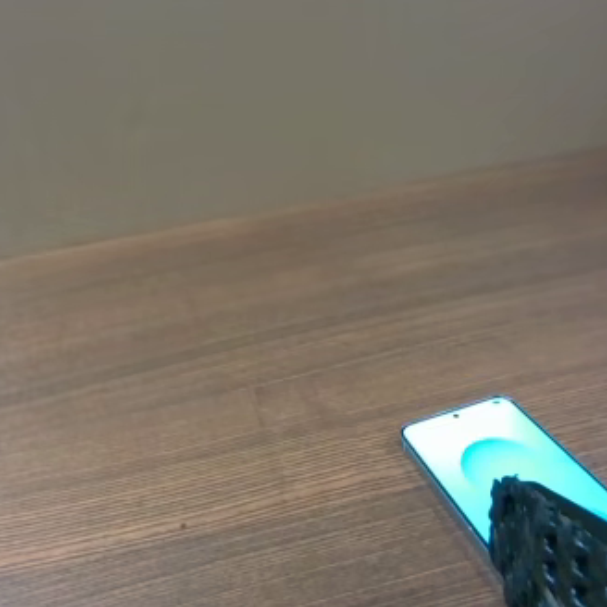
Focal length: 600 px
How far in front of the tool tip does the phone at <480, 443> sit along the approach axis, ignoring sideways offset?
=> The phone at <480, 443>: 17.4 cm.
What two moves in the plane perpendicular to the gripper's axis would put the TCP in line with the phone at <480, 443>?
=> The in-plane displacement from the gripper axis to the phone at <480, 443> amounts to 13.3 cm right and 13.4 cm down.
